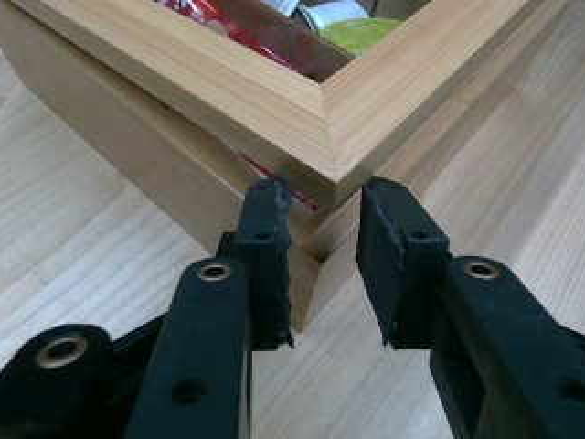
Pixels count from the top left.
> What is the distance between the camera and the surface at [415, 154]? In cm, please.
13.0 cm
